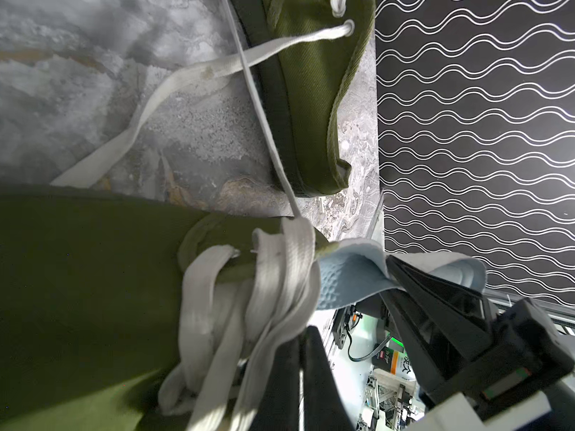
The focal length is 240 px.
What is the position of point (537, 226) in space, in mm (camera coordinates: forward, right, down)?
(507, 565, 22)

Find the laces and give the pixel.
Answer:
(225, 299)

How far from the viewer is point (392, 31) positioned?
45.2cm

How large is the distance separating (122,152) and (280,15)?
0.11 meters

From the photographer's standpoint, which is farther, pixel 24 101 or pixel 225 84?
pixel 225 84

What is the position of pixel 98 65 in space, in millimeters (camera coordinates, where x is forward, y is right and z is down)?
(108, -81, -61)

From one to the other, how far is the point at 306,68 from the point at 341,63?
0.02 meters

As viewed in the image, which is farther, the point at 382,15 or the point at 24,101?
the point at 382,15

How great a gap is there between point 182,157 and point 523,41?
1.842ft

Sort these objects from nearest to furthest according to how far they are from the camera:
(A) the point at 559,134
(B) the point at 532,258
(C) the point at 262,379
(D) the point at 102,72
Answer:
(C) the point at 262,379 → (D) the point at 102,72 → (A) the point at 559,134 → (B) the point at 532,258

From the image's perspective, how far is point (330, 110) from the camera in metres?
0.16

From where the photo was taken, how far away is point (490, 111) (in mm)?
437

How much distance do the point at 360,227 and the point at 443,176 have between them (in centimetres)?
26.6

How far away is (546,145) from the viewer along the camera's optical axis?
42.3cm

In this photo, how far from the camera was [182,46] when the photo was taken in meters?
0.14

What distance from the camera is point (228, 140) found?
0.17 m

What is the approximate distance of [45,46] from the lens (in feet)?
0.31

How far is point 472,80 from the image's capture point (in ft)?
1.40
